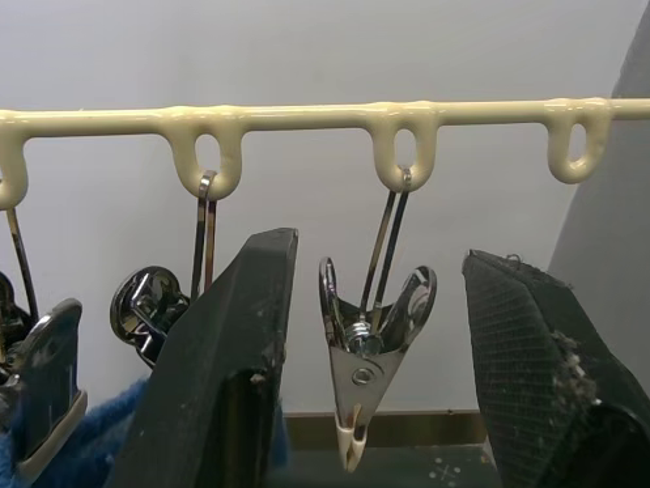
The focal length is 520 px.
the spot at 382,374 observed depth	171 mm
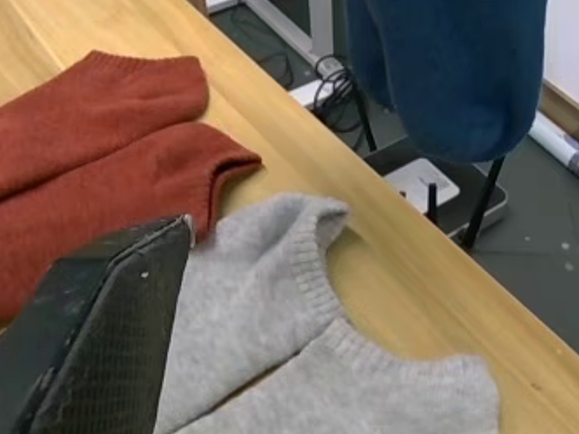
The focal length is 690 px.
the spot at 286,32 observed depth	1431 mm
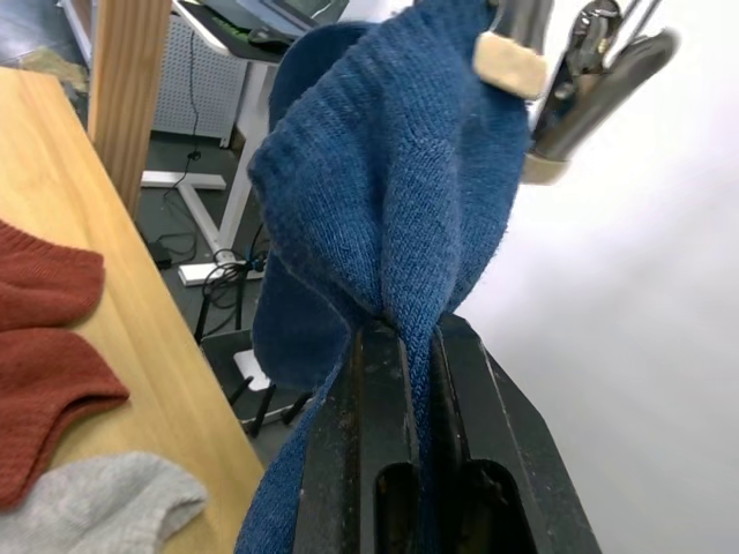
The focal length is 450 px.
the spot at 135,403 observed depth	233 mm
